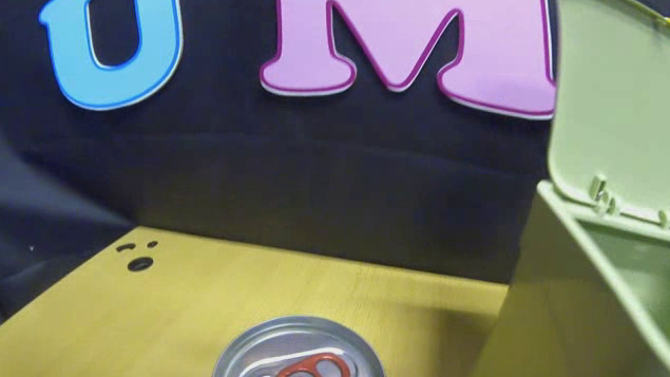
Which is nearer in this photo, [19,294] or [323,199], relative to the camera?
[323,199]

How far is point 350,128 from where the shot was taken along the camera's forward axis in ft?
1.38

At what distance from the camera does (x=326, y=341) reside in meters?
0.11

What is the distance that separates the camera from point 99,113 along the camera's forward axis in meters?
0.45

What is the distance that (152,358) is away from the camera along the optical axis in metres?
0.35

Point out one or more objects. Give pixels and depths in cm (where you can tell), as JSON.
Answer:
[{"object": "bin", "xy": [611, 345]}, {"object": "tabletop", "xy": [127, 336], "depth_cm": 37.8}]

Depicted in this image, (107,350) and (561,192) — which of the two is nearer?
(561,192)

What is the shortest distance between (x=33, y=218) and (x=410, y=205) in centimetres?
81.2

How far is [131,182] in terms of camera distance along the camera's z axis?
1.878 ft

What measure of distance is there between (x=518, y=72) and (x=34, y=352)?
0.80 meters

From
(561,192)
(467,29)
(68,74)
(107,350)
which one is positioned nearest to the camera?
(561,192)

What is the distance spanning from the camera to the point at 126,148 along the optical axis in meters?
0.51

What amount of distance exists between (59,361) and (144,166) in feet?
1.32

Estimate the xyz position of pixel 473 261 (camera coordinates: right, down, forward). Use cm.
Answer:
(23.0, 12.4, 51.1)

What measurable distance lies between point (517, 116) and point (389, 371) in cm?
38.4

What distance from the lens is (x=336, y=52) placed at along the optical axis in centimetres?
36.5

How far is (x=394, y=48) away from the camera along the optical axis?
34.8 centimetres

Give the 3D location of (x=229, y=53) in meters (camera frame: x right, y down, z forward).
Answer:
(-0.124, -0.203, 0.385)
